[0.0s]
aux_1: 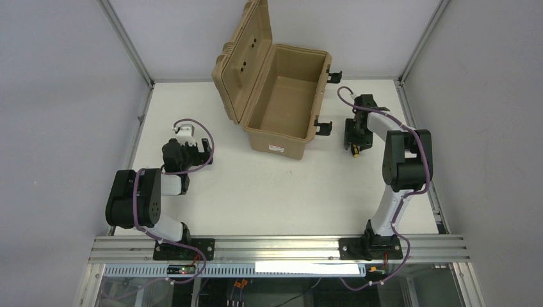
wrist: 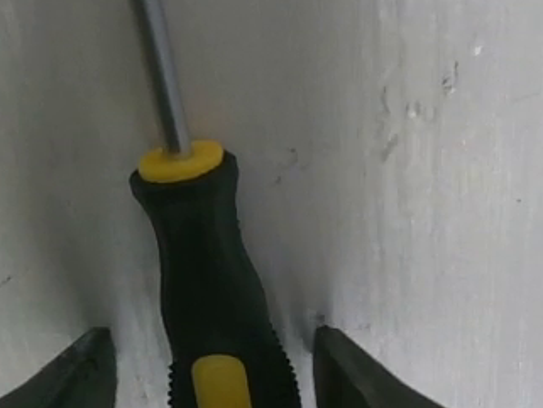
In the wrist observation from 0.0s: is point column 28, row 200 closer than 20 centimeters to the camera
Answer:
yes
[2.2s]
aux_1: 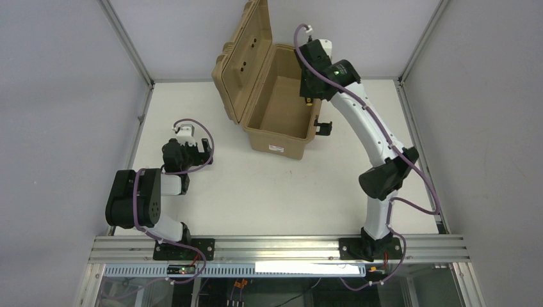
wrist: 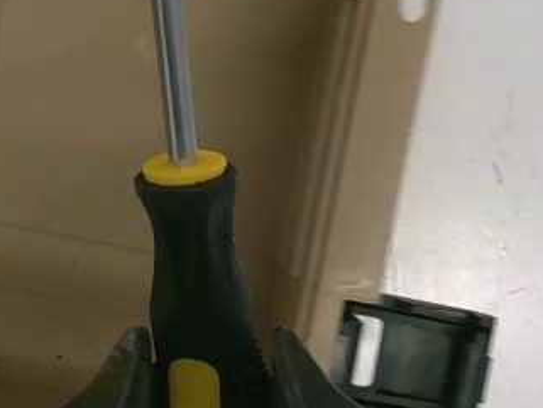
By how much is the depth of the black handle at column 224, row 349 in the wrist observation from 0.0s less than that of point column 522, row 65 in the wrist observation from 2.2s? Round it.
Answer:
30 centimeters
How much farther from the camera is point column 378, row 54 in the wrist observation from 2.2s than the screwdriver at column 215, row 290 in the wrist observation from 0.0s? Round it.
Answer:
13 centimeters
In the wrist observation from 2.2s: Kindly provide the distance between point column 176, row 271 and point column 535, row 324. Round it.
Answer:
35 centimeters
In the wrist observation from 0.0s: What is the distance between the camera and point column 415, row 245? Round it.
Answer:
14 centimeters
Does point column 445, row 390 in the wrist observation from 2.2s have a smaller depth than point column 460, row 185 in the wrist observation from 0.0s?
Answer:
no
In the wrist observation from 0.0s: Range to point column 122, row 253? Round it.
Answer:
14 centimeters
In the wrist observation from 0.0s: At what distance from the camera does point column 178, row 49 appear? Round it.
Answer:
12 centimeters
